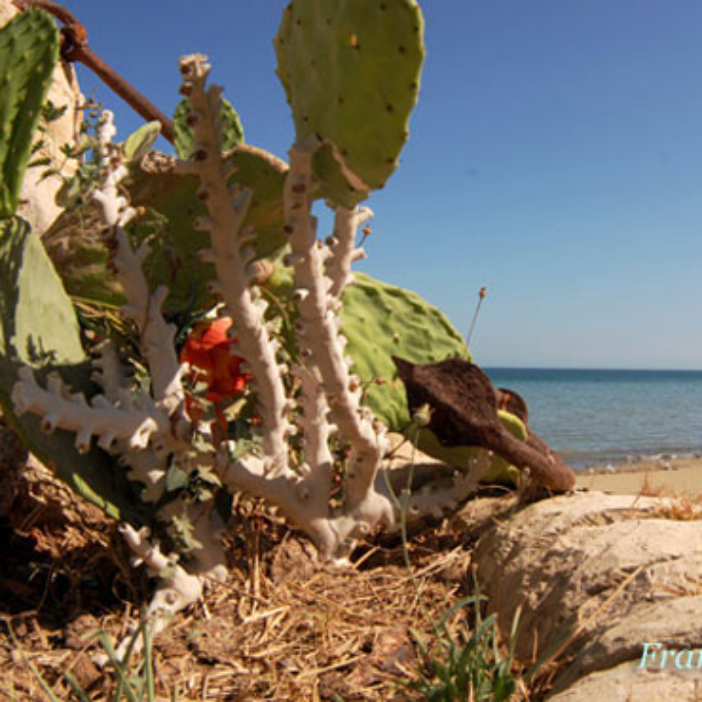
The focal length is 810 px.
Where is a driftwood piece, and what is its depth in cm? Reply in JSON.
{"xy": [479, 418], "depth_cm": 77.7}
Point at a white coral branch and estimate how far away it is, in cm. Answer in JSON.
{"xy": [234, 260], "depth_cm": 66.5}
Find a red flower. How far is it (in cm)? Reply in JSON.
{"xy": [215, 361], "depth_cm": 77.8}
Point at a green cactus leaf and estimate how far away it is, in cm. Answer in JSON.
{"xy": [48, 351], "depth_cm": 66.3}
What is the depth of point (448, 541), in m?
0.888
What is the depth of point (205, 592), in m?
0.728
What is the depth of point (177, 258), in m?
0.773
